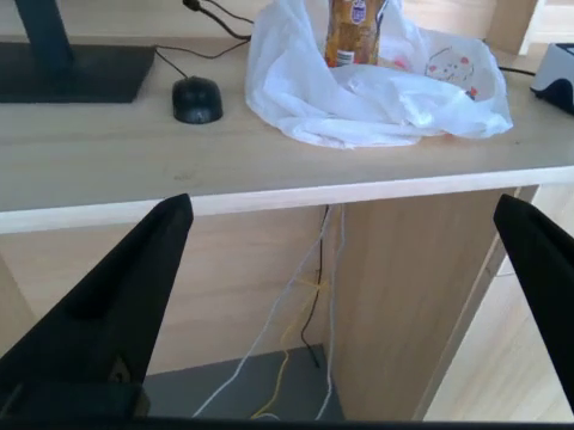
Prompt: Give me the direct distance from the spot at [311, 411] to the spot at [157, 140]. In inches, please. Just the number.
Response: 36.2

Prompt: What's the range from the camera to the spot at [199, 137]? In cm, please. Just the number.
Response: 37.6

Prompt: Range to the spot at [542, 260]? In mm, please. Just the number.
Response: 98

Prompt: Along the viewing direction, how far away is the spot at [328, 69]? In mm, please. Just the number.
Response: 362

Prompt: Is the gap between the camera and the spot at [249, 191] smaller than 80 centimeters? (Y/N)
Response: Y

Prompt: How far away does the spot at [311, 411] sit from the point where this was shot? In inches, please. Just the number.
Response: 40.9

